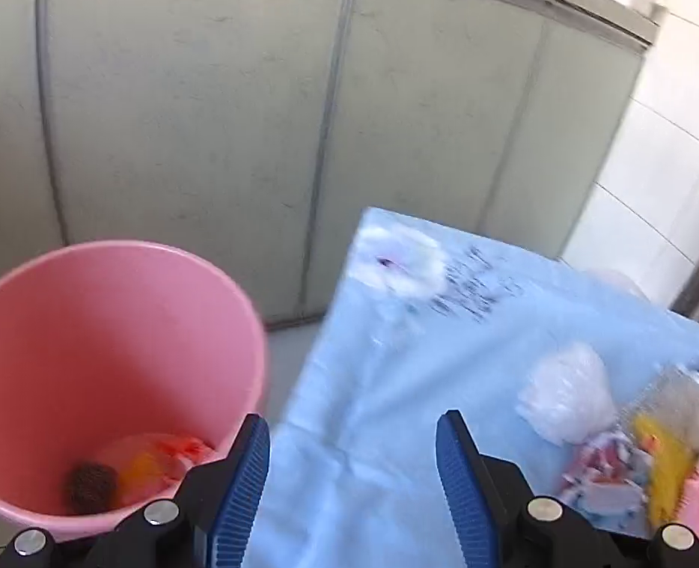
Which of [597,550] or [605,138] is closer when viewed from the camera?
[597,550]

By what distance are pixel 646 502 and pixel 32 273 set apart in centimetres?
42.8

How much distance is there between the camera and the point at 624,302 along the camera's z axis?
14.78 inches

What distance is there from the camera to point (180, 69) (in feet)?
1.67

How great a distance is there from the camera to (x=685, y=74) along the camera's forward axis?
2.463 ft

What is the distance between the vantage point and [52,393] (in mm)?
322

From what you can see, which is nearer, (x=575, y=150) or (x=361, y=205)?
(x=361, y=205)

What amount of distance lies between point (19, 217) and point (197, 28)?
348 millimetres

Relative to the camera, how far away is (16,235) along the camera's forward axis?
527 mm

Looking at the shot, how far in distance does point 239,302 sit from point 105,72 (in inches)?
15.51

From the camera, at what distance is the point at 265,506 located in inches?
7.77

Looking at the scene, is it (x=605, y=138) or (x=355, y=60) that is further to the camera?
(x=605, y=138)

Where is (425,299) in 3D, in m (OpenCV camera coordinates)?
(0.056, 0.012, 0.340)

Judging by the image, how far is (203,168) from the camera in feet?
2.02

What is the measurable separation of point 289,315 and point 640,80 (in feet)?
3.21

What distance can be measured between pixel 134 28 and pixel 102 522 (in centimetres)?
52.0

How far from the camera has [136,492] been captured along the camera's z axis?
358 millimetres

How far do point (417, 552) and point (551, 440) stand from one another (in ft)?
0.36

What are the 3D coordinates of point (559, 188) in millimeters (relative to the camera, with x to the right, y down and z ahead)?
(500, -234, 1009)

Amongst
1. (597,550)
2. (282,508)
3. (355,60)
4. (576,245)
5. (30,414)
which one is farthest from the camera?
(576,245)

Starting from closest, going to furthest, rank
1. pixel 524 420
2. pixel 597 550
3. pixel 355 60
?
1. pixel 597 550
2. pixel 524 420
3. pixel 355 60

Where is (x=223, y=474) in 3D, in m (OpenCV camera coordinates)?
(-0.027, 0.040, 0.089)

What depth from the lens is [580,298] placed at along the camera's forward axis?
369 millimetres
